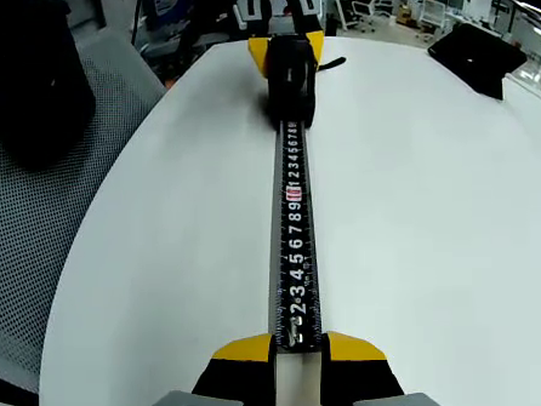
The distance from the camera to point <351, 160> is 21.7 centimeters.
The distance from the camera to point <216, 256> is 16.8 centimeters.
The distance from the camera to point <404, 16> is 333.1 centimeters.
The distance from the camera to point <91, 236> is 18.8 centimeters.
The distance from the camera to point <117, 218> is 19.8 centimeters.
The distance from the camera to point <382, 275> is 14.8 centimeters.
